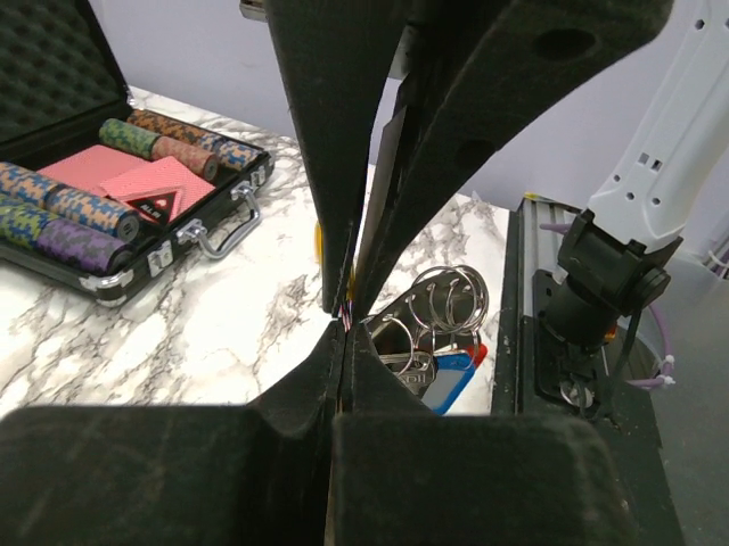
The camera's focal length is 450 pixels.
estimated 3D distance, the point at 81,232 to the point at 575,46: 412mm
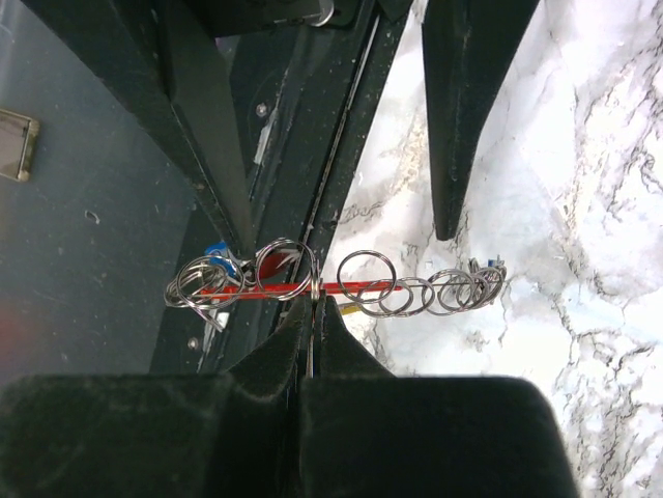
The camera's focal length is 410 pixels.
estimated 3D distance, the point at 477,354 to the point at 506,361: 21mm
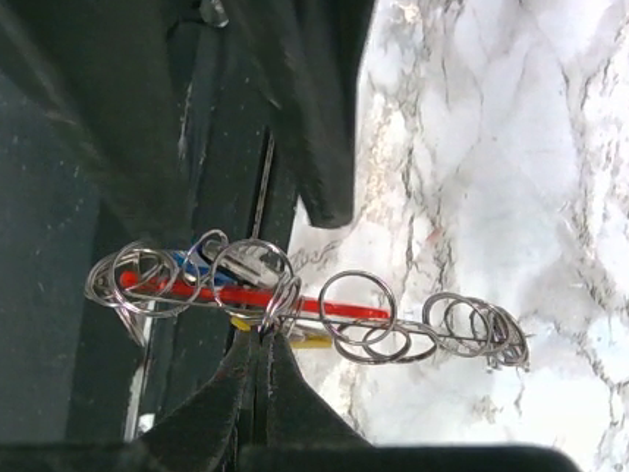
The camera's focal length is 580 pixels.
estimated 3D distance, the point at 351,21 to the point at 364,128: 262mm
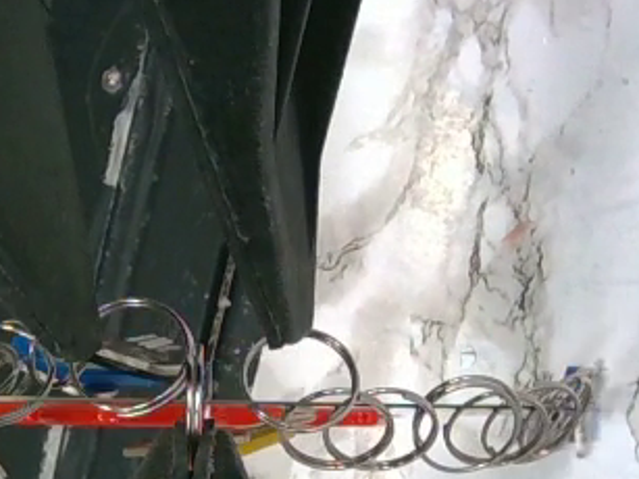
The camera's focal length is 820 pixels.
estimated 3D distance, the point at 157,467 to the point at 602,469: 229mm
